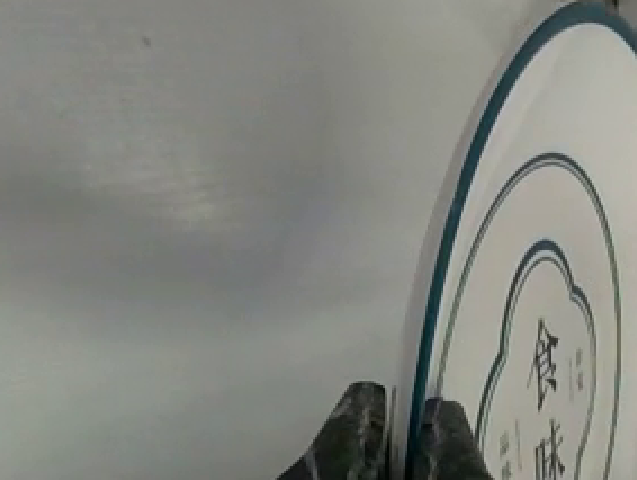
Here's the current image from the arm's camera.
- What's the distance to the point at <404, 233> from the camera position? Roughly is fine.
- 47 cm.
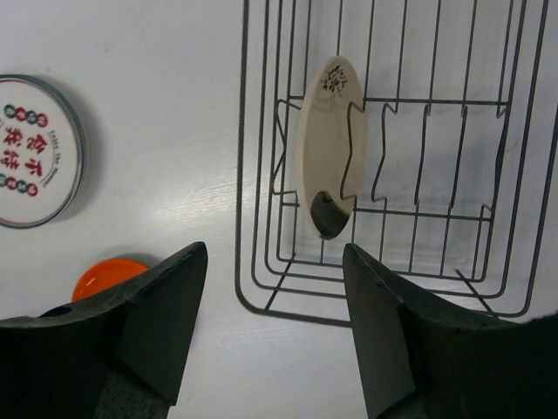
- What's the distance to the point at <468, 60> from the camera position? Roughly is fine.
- 33 cm.
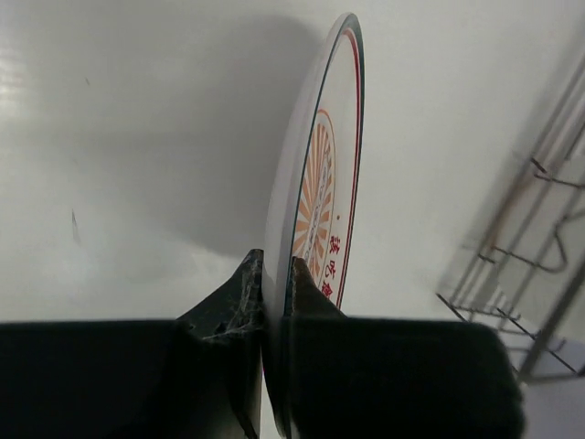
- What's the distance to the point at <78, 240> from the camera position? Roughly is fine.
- 18 cm.
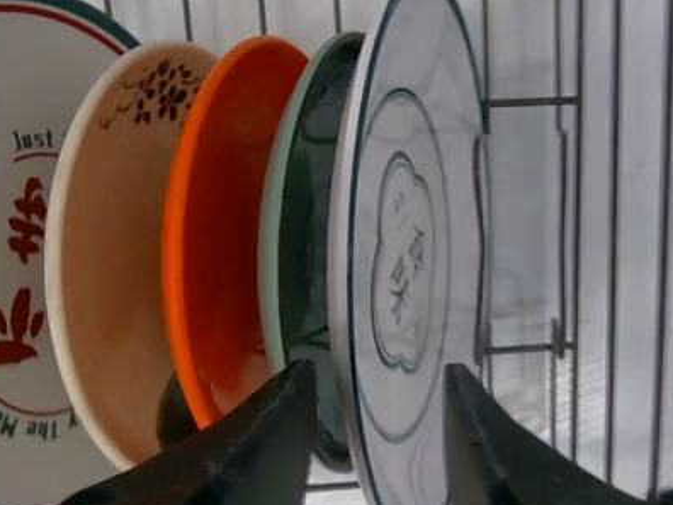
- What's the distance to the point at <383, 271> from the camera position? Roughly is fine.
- 18 cm.
